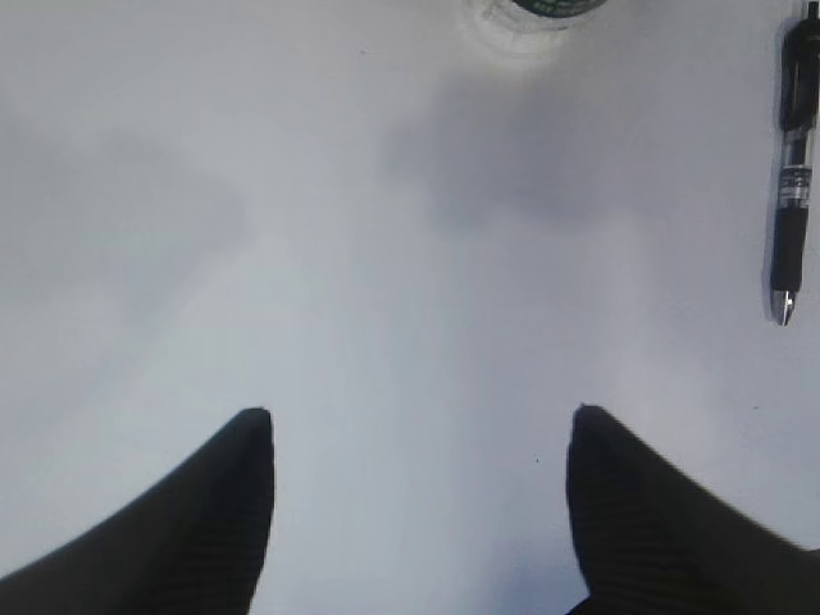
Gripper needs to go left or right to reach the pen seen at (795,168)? right
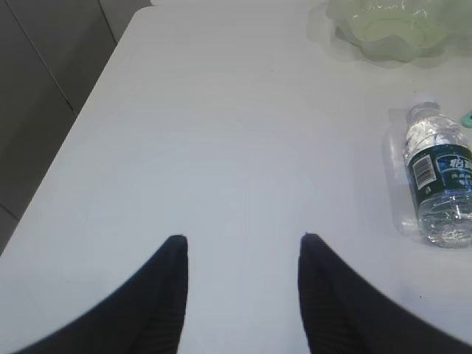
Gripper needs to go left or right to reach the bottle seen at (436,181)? right
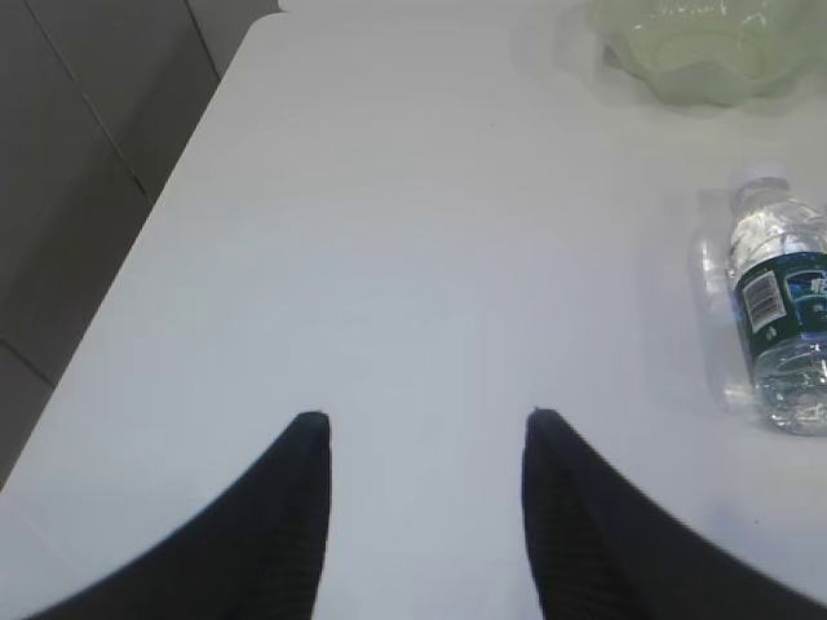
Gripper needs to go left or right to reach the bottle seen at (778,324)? right
